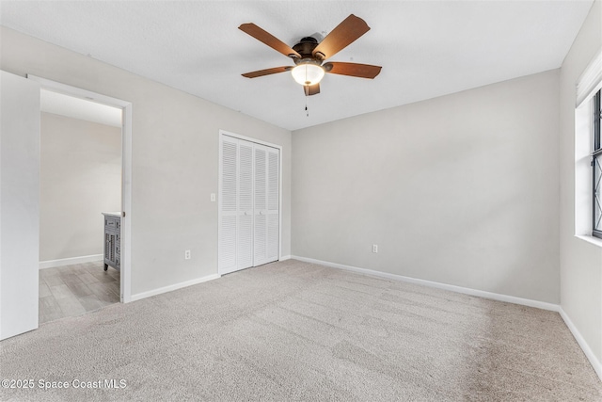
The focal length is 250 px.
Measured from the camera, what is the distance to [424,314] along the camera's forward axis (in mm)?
2549

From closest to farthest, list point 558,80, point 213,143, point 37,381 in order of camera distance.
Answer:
1. point 37,381
2. point 558,80
3. point 213,143

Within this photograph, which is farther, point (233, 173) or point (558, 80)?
point (233, 173)

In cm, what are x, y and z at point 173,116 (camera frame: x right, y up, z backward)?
(-163, 108, -323)

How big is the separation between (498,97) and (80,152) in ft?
21.4

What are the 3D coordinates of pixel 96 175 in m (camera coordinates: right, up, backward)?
(-3.87, 0.48, -4.79)

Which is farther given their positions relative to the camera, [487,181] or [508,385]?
[487,181]

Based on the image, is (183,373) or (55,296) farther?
(55,296)

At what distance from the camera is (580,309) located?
6.72 ft

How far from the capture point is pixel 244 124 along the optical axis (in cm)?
414

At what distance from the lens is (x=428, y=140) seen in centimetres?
345

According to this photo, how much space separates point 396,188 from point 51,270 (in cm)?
556

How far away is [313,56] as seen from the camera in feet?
6.75

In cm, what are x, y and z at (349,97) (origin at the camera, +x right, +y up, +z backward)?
(66, 140, -342)

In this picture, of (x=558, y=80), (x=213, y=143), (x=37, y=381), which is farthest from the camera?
(x=213, y=143)

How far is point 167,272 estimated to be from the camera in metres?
3.16

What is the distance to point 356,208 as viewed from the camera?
417cm

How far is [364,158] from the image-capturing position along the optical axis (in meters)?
4.07

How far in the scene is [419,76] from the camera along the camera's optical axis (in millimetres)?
2844

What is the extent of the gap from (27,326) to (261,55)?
3.13 metres

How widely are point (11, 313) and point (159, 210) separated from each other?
57.0 inches

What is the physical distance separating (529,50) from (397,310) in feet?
9.10

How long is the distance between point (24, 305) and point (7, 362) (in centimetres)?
54
